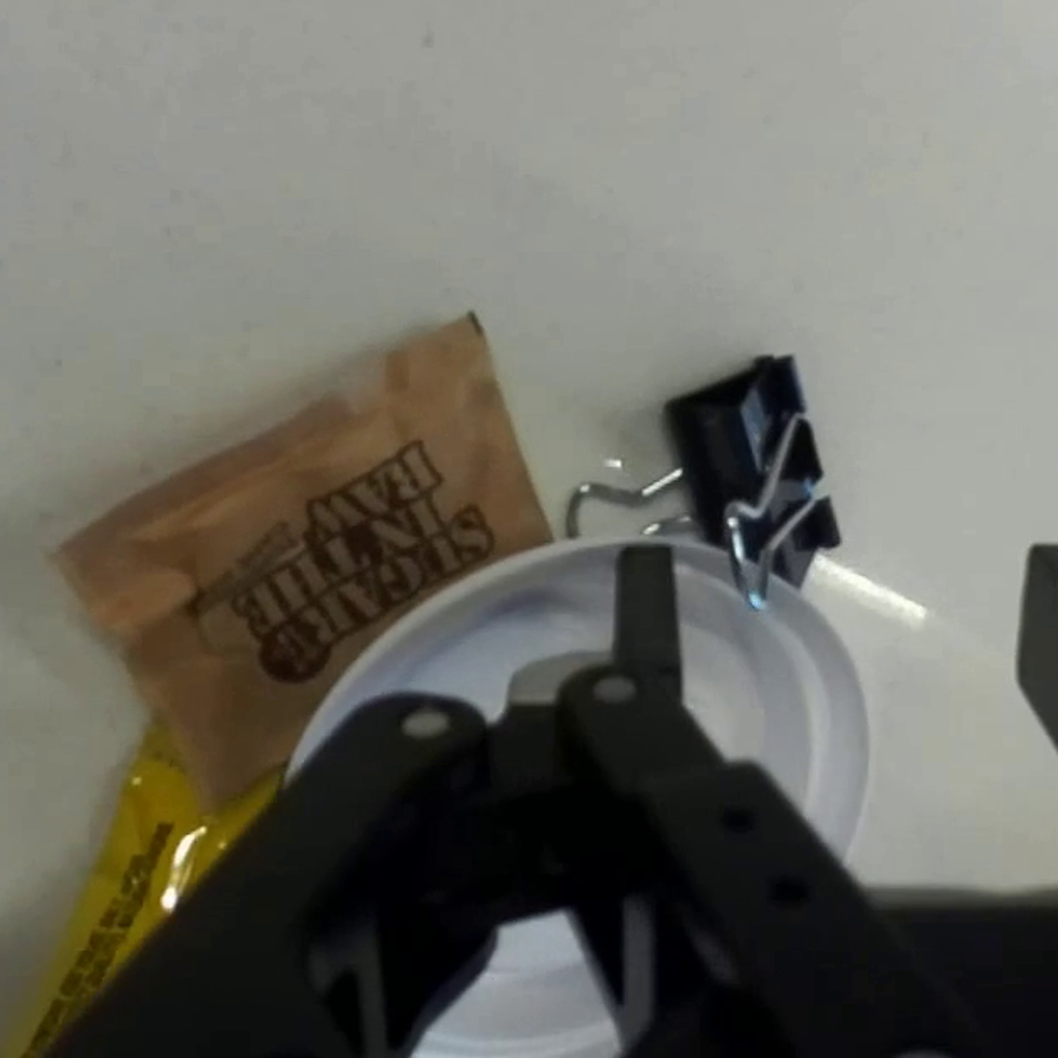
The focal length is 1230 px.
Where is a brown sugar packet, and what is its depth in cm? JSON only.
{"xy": [309, 555], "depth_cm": 16.3}
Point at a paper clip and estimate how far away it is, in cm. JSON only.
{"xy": [746, 437], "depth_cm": 18.4}
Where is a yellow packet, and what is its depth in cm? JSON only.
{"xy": [133, 874], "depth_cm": 16.6}
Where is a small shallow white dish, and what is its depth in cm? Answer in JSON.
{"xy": [837, 714], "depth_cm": 19.6}
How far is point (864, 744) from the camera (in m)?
0.196
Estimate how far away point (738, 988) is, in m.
0.080
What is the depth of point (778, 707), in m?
0.194
